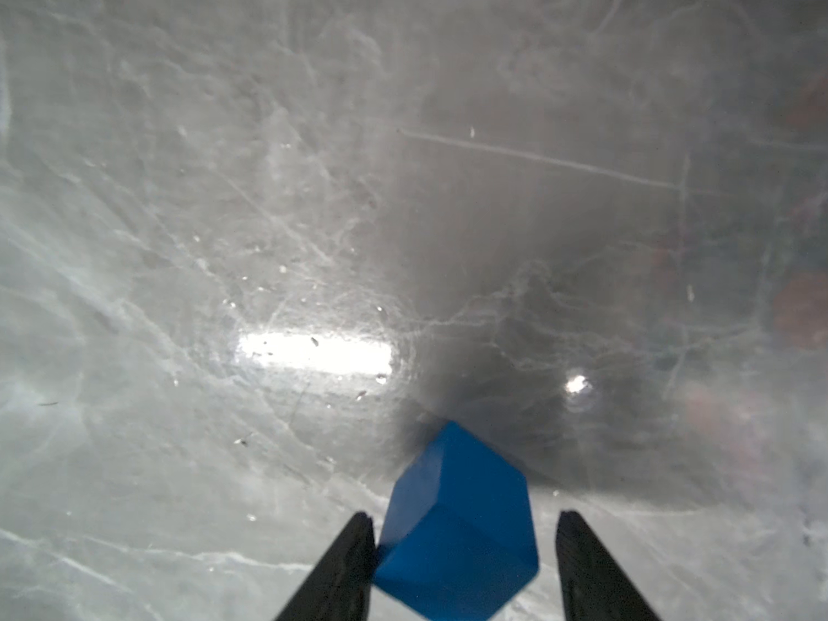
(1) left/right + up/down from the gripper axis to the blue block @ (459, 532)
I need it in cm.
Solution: left 0.2, up 1.3
